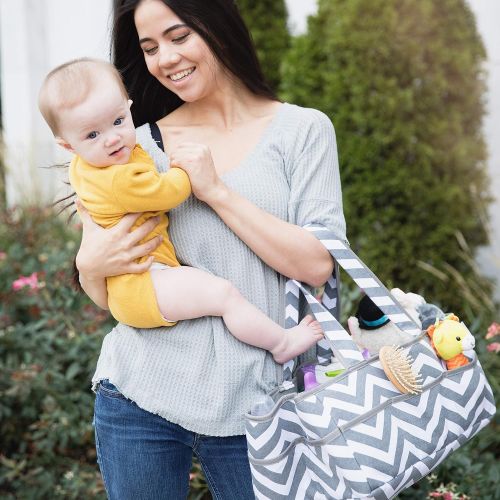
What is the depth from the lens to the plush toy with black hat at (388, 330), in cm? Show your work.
Edges: (347, 321), (420, 321)
Physical size across the line of sight ≈ 17.6 cm
Size in pixels = 420 - 347 = 73 px
Focal length ≈ 780 px
Distance = focal length * physical size / size in pixels = 780 * 17.6 / 73 = 188.1 cm
